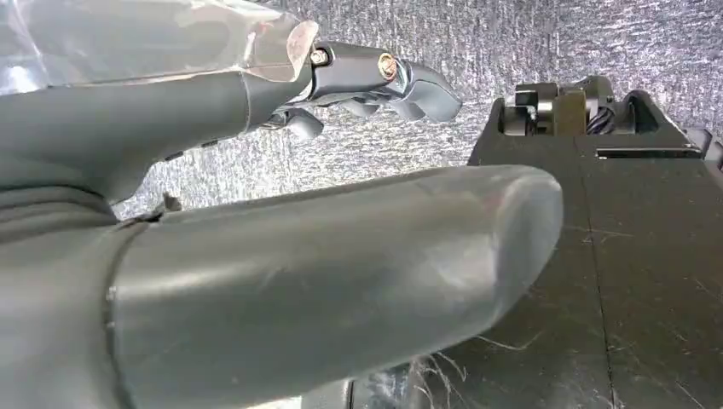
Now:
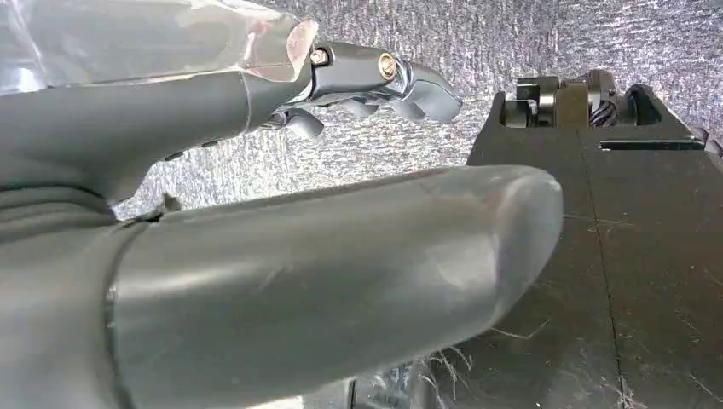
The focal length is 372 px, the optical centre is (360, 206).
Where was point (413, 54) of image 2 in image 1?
[414, 57]
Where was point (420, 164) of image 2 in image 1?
[422, 167]
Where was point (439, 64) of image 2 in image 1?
[441, 67]
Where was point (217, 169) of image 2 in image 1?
[221, 173]
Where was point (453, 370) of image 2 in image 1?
[447, 381]
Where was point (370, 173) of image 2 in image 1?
[372, 176]
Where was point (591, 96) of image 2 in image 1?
[589, 103]
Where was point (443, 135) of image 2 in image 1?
[445, 139]
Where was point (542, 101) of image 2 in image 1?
[540, 108]
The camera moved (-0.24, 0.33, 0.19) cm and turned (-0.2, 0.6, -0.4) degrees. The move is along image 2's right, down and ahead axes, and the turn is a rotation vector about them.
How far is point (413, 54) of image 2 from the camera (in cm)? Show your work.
In image 1: (414, 57)
Lens distortion: small
With the camera's turn undone = (414, 57) rotated by (0.2, -0.6, 0.4) degrees = (411, 56)
Parallax in x = 411 - 413 = -2 px, too small to triangulate
Depth ≈ 62.2 cm
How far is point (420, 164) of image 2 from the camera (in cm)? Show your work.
In image 1: (422, 167)
Lens distortion: small
With the camera's turn undone = (422, 167) rotated by (0.2, -0.6, 0.4) degrees = (418, 166)
Parallax in x = 418 - 420 = -2 px, too small to triangulate
Depth ≈ 65.3 cm
